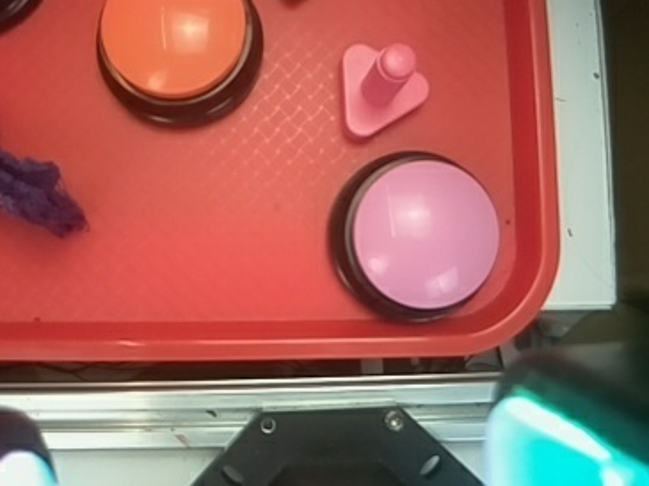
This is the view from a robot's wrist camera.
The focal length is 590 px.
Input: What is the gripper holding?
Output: The gripper isn't holding anything.
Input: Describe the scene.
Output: A red tray with a textured base holds two round, dark-rimmed buttons, one orange and one pinkish purple. A pink triangular piece with a knob sits near the purplish button, and something dark purple and crumpled lies at the left. Parts of the gripper, including glossy teal and dark tips, show along the bottom edge.
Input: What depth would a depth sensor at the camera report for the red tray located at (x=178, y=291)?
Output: It's roughly 0.298m from the lens.
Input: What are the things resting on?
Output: A red tray
